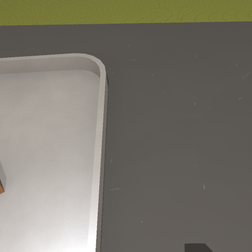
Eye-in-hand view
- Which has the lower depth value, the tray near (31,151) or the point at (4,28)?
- The tray near (31,151).
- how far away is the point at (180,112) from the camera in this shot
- 31.3 centimeters.
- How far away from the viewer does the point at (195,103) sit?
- 31.9 centimeters.
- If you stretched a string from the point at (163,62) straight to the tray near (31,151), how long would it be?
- 17.7 centimeters.
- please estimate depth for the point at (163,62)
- 36.5 centimeters.
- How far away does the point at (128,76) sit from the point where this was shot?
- 35.2 centimeters.
